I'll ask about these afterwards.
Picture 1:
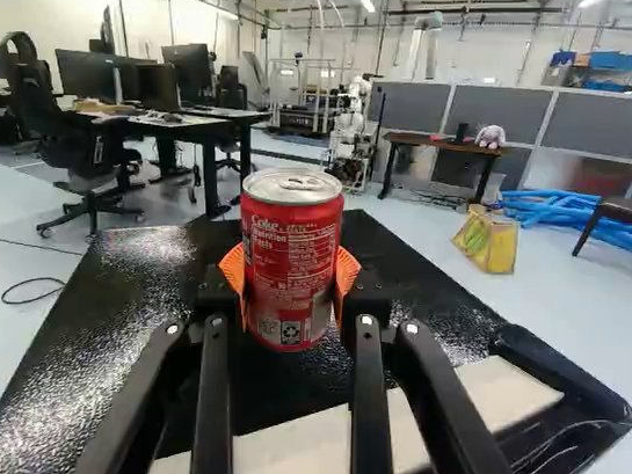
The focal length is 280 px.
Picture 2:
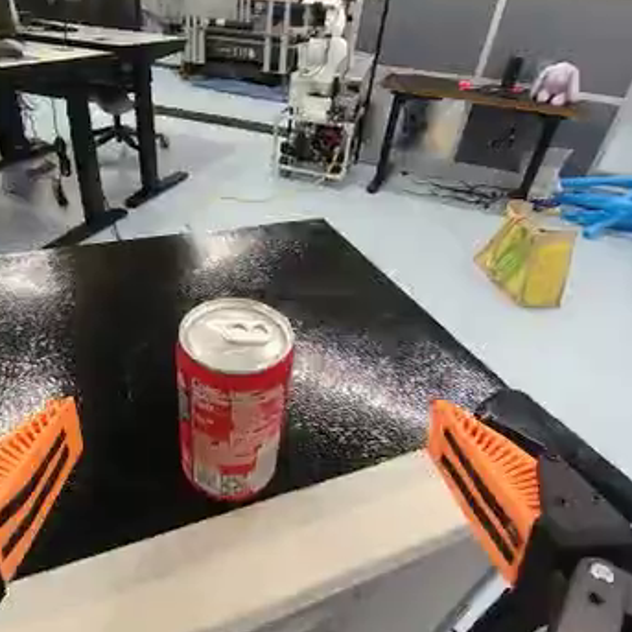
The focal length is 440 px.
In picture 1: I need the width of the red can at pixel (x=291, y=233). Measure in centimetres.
about 5.0 centimeters
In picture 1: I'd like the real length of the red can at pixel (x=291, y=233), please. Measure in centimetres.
about 10.8 centimeters
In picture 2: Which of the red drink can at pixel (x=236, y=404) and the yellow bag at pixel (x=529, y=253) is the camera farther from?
the yellow bag
